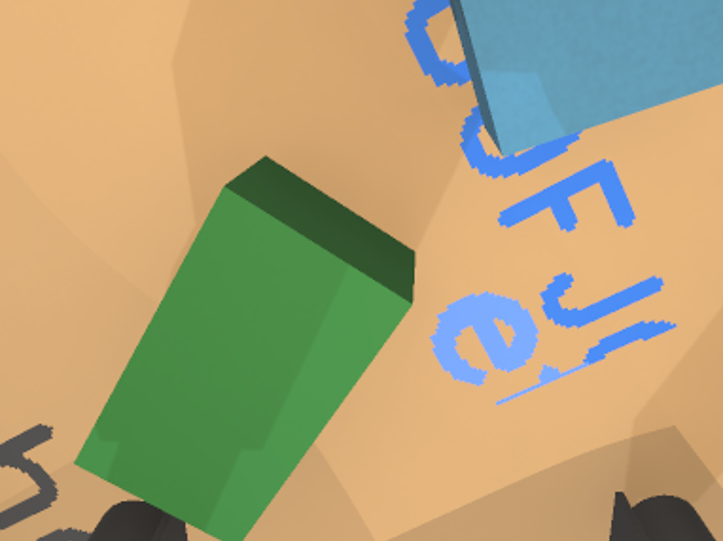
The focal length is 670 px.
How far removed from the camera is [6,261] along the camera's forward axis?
0.105 metres

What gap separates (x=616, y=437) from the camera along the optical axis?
105 mm

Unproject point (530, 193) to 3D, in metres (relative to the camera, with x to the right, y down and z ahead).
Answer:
(0.024, -0.011, 0.094)

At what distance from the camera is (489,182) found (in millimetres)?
94

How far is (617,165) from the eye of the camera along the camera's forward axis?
9.2 cm

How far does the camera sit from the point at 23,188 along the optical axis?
10.1 cm

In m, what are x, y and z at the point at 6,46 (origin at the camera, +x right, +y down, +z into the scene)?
(-0.047, -0.030, 0.094)

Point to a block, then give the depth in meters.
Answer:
(250, 352), 0.082 meters

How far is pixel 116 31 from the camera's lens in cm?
9.2

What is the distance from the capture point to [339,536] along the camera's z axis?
11.6cm

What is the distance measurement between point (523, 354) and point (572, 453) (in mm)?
20

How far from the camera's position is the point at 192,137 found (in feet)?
0.315
